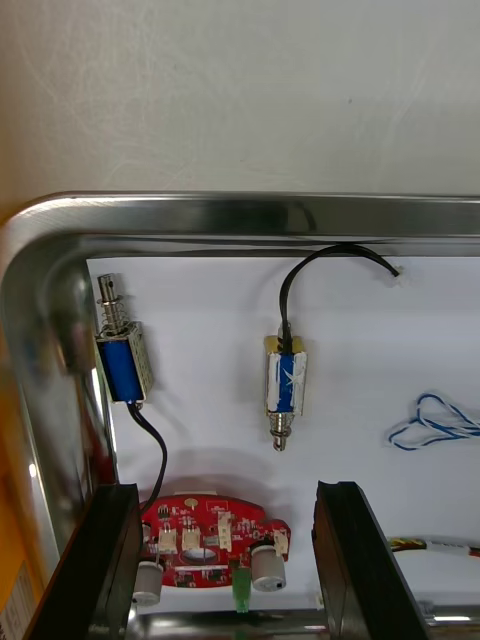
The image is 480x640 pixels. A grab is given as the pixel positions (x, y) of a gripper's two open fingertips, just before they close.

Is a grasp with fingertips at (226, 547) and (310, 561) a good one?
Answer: Yes

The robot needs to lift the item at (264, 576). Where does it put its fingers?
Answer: [[228, 555], [311, 549]]

